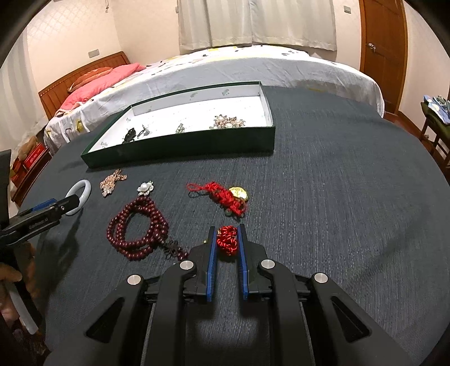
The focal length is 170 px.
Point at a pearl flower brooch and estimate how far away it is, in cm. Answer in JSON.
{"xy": [228, 122], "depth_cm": 24.4}
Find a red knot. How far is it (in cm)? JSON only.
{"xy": [227, 240], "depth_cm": 11.8}
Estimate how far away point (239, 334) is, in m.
0.085
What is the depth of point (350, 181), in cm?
15.6
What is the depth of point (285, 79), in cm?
41.8
